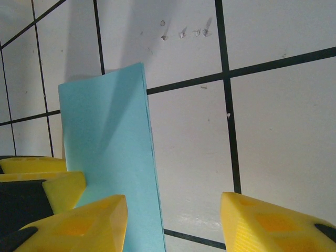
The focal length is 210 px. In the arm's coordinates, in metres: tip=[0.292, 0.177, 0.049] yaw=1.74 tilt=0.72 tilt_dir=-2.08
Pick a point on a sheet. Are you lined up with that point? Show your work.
Sheet: pixel (110, 147)
Going straight down, the gripper lands at: (208, 182)
Offset right in the image ≈ -0.085 m
Offset up in the image ≈ 0.017 m
Image right, in the arm's axes = (cos(yaw), sin(yaw)) = (cos(1.74), sin(1.74)) = (-0.168, 0.986)
Image up, in the arm's axes = (-sin(yaw), cos(yaw)) = (-0.986, -0.168)
Move = offset right × image right + offset up × image up = -0.085 × (-0.168, 0.986) + 0.017 × (-0.986, -0.168) = (-0.002, -0.087) m
Goal = tip + move = (0.292, 0.177) + (-0.002, -0.087) = (0.290, 0.090) m
Distance to move = √((-0.002)² + (-0.087)²) = 0.087 m
Lined up (within 0.02 m)? 0.087 ≥ 0.02, so no
